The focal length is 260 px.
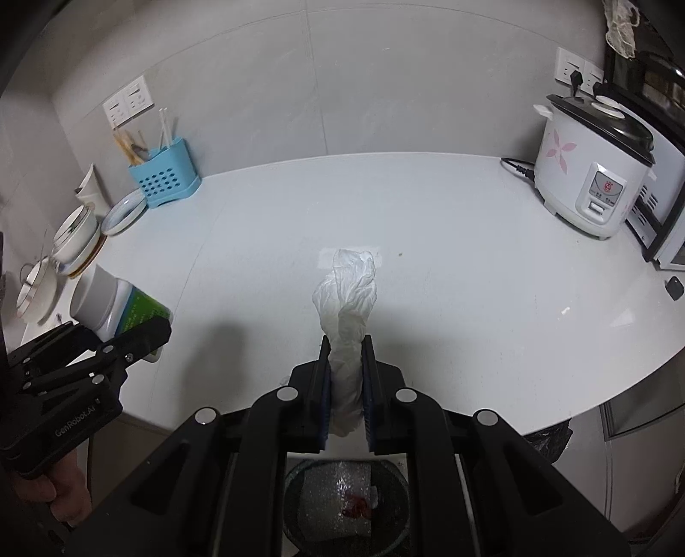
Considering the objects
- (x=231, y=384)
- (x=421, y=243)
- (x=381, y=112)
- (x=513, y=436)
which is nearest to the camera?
(x=513, y=436)

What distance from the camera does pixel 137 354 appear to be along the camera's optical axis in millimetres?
106

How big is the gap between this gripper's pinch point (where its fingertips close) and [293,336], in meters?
0.169

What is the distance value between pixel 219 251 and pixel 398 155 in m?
0.406

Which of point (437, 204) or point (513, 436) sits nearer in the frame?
point (513, 436)

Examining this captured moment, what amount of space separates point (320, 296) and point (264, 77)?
0.499 meters

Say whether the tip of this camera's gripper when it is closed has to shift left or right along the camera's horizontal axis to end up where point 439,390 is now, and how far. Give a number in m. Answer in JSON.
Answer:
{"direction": "right", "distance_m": 0.088}

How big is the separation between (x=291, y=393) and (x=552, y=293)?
0.360 metres

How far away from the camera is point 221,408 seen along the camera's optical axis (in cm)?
23.6

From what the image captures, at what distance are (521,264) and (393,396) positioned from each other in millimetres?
336

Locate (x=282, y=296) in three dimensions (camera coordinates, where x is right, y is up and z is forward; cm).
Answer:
(-8.2, -2.1, 31.9)

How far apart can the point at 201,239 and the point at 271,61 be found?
36.4 cm

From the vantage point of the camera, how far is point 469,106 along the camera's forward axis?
420 millimetres

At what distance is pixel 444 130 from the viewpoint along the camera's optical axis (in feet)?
1.547

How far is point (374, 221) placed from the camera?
38.8 cm

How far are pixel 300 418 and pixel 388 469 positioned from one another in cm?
51.3

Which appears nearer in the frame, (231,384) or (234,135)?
(231,384)

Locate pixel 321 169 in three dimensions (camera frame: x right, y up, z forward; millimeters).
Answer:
(-56, 223, 502)

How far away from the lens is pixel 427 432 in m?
0.061

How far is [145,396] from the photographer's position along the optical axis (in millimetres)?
240

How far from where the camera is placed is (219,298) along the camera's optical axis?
326 mm

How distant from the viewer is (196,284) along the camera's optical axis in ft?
1.133

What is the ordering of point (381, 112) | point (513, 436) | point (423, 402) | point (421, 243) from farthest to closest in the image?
point (381, 112)
point (421, 243)
point (423, 402)
point (513, 436)

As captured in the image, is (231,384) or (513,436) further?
(231,384)

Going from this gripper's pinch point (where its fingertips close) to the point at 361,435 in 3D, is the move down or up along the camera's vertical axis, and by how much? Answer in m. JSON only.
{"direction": "down", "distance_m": 0.108}

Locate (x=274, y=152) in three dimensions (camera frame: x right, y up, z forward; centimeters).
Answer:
(-16.6, 28.4, 52.6)

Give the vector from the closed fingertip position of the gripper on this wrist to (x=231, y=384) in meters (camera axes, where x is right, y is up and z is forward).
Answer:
(-0.130, -0.079, 0.123)
